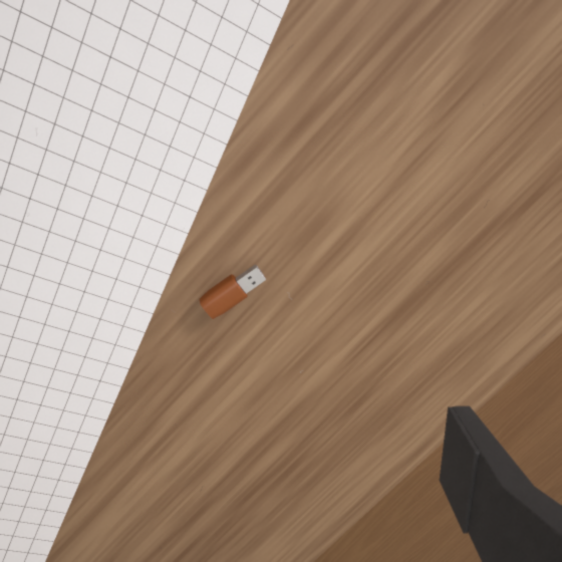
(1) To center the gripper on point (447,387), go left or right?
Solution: right
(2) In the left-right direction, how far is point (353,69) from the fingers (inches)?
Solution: 2.0 inches right
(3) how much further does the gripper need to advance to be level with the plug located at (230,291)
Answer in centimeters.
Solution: 11.7 centimeters
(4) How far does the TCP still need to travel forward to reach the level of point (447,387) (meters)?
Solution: 0.161 meters
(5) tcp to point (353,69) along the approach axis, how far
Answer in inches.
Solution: 5.3 inches
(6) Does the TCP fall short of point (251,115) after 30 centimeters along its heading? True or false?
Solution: false
